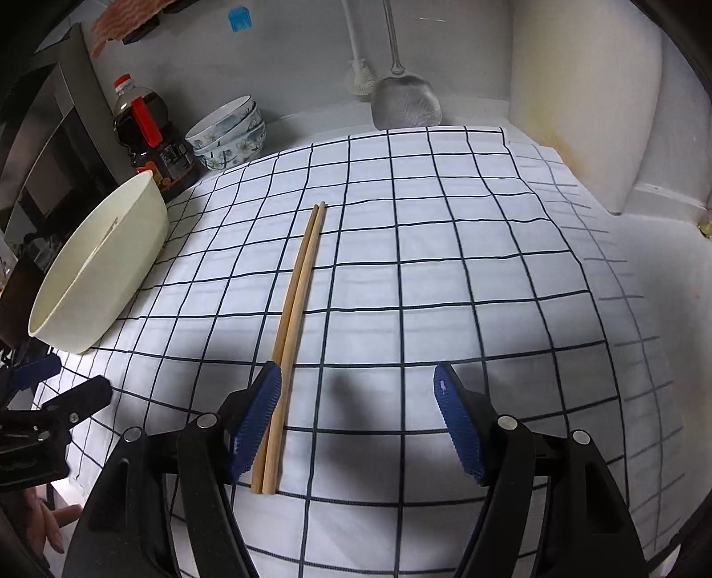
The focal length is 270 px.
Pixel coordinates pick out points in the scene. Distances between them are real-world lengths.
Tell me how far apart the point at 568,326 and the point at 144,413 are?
310 mm

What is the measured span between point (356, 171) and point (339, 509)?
0.971 feet

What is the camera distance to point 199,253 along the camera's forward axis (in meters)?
0.246

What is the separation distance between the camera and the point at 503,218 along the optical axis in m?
0.200

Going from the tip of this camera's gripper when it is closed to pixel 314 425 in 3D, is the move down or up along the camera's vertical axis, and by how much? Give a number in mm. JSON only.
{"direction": "down", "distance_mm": 30}

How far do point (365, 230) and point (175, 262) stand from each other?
0.681ft

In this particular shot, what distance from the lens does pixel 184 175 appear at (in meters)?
0.356

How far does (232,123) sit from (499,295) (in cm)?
36.6

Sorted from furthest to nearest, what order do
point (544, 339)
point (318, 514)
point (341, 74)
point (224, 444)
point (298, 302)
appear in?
point (341, 74) > point (298, 302) > point (544, 339) > point (318, 514) > point (224, 444)

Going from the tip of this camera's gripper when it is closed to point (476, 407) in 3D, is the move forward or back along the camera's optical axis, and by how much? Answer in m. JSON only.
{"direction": "back", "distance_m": 0.048}

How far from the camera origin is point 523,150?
24.4 cm

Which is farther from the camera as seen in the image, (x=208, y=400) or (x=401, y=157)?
(x=401, y=157)

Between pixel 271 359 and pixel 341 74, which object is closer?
pixel 271 359

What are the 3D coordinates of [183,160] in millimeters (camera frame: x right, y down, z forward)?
(-290, -237, 342)

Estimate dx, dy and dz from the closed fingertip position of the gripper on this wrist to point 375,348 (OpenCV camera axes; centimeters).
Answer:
(0.9, -1.0, 3.1)

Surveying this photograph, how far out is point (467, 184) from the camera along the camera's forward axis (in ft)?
0.772

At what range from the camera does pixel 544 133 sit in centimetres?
26.1

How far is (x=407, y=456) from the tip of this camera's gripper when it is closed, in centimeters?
4.8

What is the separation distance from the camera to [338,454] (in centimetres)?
12.7

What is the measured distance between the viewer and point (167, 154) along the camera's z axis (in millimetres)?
309

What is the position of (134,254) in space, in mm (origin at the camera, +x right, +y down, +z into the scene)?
(-233, -51, 212)

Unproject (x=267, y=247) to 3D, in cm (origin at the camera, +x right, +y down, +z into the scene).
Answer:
(-7.9, -4.9, 22.8)

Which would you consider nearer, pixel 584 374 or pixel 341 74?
pixel 584 374

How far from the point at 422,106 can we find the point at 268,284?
29.4cm

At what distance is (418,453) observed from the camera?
121 mm

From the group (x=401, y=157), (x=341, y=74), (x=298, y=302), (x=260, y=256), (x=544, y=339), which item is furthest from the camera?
(x=341, y=74)

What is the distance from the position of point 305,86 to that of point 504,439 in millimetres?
479
